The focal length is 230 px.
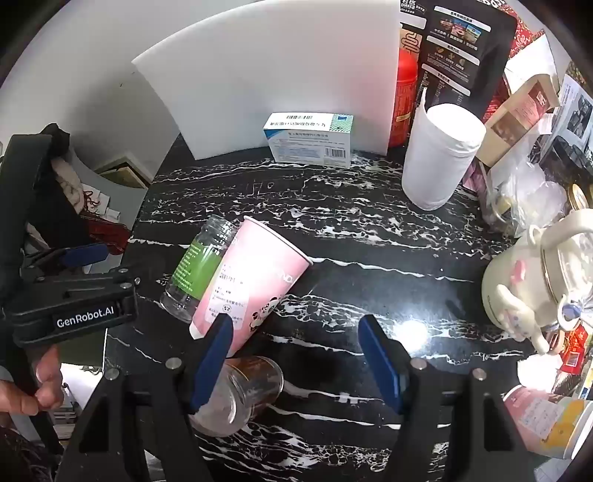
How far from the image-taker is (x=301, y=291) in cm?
27.3

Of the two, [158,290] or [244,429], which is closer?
[244,429]

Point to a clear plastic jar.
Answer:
[196, 267]

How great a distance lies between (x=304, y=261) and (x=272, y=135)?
19.6cm

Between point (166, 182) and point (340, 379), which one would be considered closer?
point (340, 379)

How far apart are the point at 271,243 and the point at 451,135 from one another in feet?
0.68

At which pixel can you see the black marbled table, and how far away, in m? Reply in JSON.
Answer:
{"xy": [370, 237], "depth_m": 0.280}

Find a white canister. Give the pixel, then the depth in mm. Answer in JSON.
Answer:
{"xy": [437, 159], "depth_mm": 194}

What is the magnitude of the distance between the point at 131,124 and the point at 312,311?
2.780 ft

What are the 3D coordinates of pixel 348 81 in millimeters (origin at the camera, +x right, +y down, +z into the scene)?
(65, -213, 214)

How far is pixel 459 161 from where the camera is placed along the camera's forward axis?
0.18 metres

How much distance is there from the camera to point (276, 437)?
0.700 ft

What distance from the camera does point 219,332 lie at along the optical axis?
3.95 inches

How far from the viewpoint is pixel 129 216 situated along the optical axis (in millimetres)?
780

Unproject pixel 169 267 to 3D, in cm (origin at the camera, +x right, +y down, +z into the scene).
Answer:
(-20.0, 1.9, 32.6)

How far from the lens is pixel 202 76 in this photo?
22.9cm

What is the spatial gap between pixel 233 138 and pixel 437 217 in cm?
35.3

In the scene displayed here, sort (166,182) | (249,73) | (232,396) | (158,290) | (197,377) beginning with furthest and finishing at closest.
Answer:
(166,182) > (158,290) > (249,73) > (232,396) > (197,377)

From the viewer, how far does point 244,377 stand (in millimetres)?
152

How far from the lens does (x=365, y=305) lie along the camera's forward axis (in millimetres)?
253

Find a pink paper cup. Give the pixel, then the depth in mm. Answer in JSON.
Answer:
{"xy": [252, 281], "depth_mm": 210}

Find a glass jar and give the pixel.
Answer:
(244,393)

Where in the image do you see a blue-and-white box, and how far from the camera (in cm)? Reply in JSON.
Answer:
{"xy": [311, 136], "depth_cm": 28.1}
